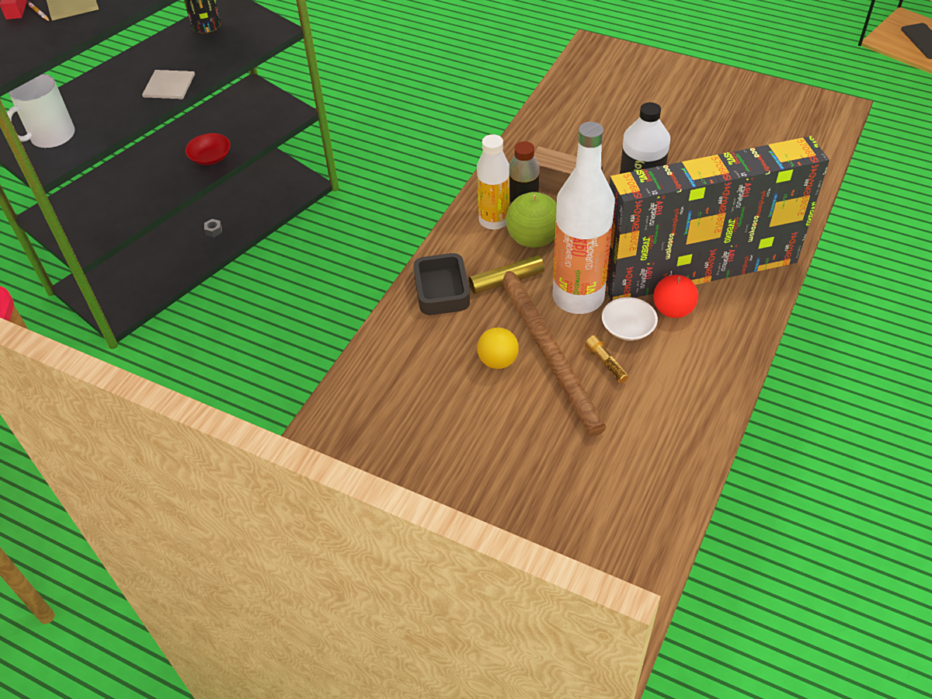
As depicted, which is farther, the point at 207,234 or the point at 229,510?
the point at 207,234

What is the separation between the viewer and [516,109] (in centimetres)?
272.0

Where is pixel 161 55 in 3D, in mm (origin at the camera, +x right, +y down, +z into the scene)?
(-653, -632, 2142)

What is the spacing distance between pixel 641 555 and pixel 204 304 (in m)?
1.424

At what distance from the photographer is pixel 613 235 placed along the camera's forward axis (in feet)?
4.490

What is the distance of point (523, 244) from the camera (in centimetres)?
149.7

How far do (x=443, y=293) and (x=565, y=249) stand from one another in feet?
0.694

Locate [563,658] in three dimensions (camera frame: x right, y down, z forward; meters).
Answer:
(0.066, 0.208, 0.671)

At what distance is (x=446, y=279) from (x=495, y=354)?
0.645ft

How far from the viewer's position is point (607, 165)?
1.639 meters

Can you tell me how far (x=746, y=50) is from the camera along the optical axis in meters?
2.853

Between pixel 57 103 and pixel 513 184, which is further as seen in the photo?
pixel 57 103

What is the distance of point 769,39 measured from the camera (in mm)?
2883

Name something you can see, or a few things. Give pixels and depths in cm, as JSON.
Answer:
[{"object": "ball", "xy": [498, 348], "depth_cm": 133.7}, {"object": "bolt", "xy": [606, 358], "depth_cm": 135.9}]

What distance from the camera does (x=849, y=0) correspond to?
2996 mm

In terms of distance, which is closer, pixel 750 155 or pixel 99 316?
pixel 750 155

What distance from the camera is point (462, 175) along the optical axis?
2.556m

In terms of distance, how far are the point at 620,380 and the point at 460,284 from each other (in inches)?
11.40
